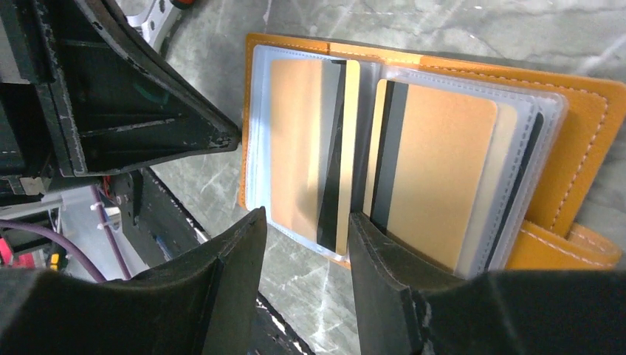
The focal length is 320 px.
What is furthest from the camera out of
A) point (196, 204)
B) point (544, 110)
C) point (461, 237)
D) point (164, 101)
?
point (196, 204)

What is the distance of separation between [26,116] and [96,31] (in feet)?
0.147

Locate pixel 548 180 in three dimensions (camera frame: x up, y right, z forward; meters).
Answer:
(-0.001, 0.070, 0.097)

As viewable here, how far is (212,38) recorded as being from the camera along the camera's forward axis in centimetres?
19.9

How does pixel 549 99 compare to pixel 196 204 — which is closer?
pixel 549 99

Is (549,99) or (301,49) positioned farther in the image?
(301,49)

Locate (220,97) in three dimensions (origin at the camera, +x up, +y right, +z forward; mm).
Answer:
(50, -64, 207)

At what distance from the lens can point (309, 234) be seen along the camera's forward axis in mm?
163

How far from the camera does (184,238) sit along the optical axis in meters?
0.293

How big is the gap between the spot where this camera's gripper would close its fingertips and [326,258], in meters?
0.038

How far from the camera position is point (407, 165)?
0.389 feet

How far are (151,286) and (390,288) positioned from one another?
0.044 metres

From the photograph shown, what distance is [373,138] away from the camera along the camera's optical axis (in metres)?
0.127

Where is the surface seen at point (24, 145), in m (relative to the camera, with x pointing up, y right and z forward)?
(0.012, -0.118, 0.127)

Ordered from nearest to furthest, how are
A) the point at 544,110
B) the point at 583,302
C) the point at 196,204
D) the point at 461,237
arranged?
the point at 583,302 < the point at 544,110 < the point at 461,237 < the point at 196,204

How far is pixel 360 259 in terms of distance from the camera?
10.1 centimetres

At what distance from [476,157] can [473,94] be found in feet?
0.065

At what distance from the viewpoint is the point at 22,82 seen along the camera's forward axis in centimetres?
11.3

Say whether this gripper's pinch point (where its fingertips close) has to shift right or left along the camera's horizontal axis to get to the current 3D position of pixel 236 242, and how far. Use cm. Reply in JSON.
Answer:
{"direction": "left", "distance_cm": 2.0}

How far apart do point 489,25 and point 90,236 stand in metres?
0.632

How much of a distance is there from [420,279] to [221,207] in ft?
0.629

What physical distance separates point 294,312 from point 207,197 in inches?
4.31

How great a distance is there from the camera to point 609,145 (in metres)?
0.087

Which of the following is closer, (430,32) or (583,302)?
(583,302)

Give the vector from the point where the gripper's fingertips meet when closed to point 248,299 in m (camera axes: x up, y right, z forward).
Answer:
(-0.024, -0.018, -0.039)

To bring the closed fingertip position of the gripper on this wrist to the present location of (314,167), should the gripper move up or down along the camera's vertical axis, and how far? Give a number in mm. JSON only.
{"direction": "up", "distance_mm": 23}

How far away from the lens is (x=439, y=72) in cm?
11.2
